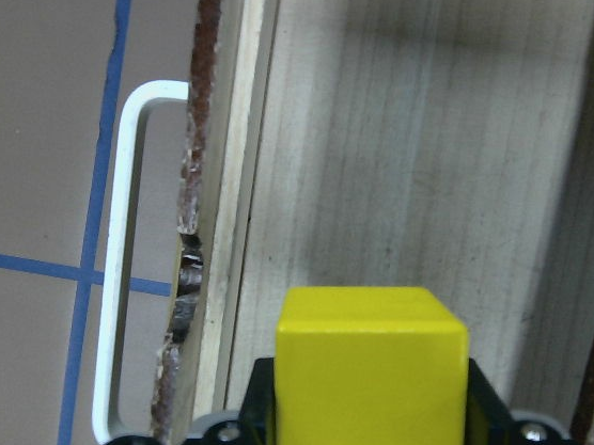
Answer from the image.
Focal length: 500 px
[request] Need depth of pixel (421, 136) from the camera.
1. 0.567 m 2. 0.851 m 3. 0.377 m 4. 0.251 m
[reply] 4. 0.251 m
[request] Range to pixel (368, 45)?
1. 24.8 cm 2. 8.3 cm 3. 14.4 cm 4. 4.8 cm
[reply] 1. 24.8 cm
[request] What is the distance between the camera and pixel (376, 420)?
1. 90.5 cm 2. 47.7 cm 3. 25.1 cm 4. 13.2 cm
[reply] 4. 13.2 cm
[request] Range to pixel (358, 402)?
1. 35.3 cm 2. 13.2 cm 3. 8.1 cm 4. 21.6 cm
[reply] 2. 13.2 cm
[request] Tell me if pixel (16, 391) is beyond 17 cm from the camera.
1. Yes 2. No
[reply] 1. Yes
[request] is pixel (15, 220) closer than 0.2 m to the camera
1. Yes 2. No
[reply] 2. No
